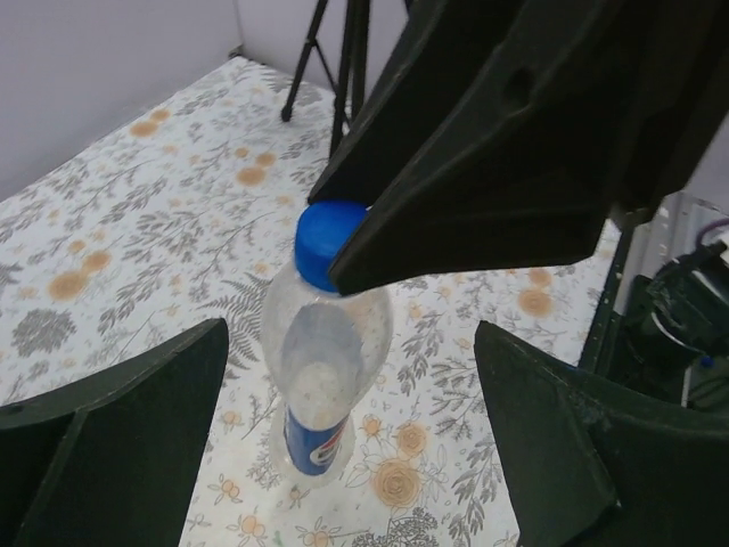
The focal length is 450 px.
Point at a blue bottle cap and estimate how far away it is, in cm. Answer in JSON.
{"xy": [327, 222], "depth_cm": 14.9}
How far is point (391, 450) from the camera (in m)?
0.41
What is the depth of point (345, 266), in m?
0.14
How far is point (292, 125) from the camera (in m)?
0.69
